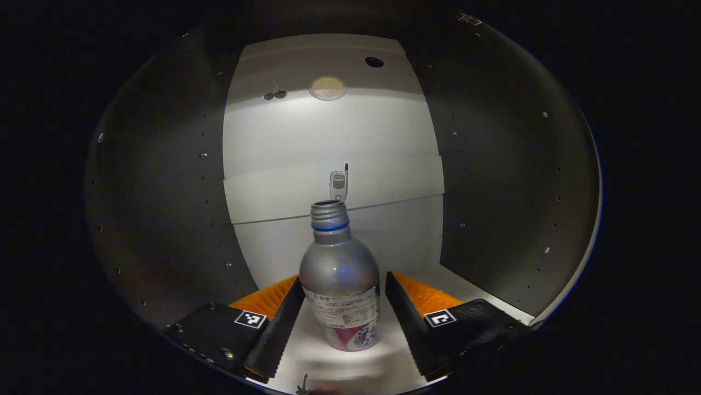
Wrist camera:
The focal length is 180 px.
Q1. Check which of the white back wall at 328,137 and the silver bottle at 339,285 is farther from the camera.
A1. the white back wall

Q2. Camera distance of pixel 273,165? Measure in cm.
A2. 21.5 centimeters

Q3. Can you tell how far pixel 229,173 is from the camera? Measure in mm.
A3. 204 millimeters

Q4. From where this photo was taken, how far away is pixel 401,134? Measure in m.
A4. 0.246 meters

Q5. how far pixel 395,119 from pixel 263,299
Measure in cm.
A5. 30.0 centimeters

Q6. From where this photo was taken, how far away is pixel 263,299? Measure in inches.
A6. 3.6 inches

